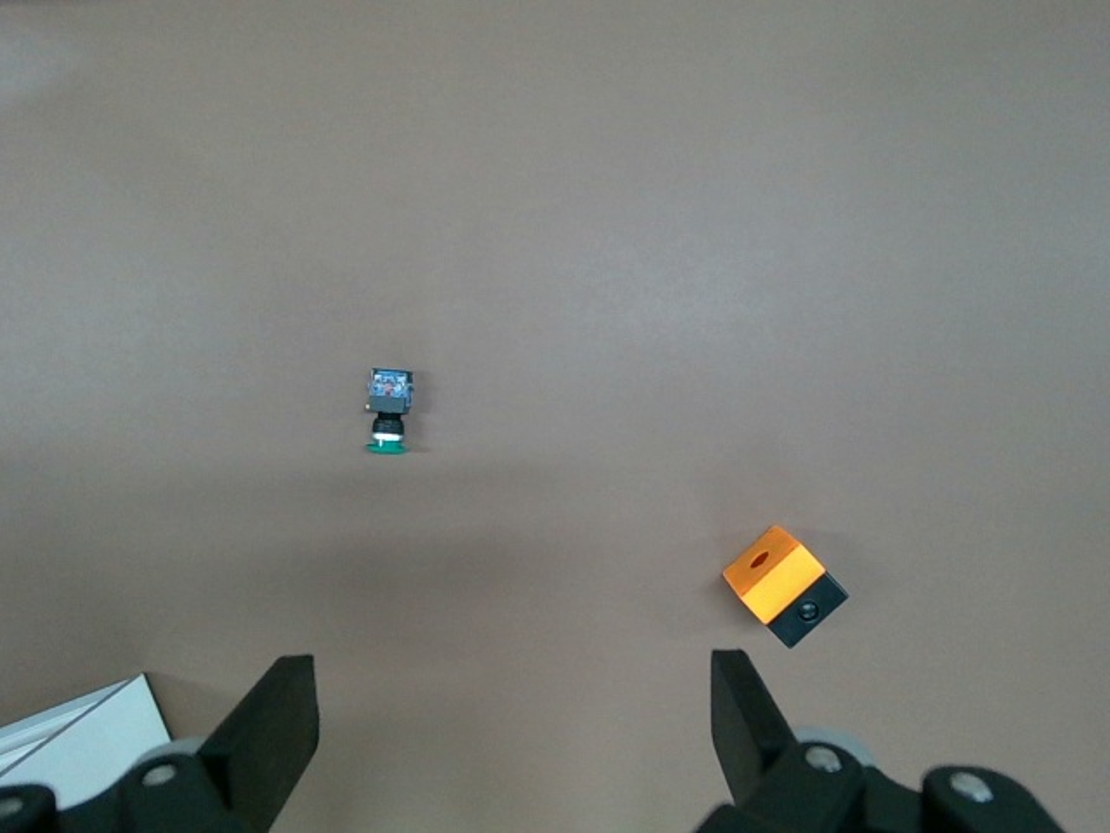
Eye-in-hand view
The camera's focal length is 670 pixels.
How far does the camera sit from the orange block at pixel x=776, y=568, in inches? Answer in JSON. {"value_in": 22.9}
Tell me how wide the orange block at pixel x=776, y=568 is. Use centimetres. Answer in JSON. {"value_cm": 7.1}
